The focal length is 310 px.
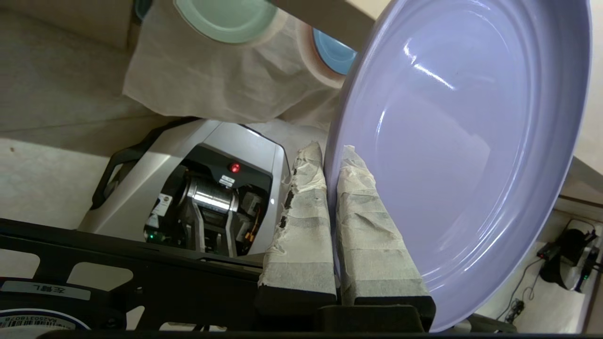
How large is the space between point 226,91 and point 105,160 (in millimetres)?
508

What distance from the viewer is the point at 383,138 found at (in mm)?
161

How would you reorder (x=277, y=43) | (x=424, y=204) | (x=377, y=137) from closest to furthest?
(x=377, y=137) → (x=424, y=204) → (x=277, y=43)

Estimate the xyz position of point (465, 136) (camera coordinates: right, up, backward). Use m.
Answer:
(0.096, 0.023, -0.182)

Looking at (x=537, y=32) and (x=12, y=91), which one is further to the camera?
(x=12, y=91)

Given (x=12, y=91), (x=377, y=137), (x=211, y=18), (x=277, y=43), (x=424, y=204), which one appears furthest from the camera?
(x=12, y=91)

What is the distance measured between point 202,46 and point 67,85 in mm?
533

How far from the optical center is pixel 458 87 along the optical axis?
16.9 cm

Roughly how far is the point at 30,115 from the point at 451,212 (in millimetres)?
1047

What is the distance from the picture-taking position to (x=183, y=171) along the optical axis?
0.846m

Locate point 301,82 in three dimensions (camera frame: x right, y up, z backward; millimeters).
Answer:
(-4, 206, -687)

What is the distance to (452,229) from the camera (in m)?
0.194

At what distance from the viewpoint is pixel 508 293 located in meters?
2.673

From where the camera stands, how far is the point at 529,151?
0.195 meters

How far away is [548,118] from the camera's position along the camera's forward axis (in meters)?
0.188

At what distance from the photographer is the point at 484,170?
0.634 ft

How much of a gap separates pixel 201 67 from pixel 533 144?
0.594m

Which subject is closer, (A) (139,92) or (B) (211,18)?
(B) (211,18)

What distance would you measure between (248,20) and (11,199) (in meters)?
0.831

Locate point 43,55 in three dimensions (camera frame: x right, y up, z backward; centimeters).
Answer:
(-68.4, 31.4, -79.8)

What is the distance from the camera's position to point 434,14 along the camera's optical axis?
0.481 feet

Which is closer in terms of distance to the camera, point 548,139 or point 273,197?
point 548,139

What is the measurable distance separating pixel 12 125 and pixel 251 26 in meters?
0.722
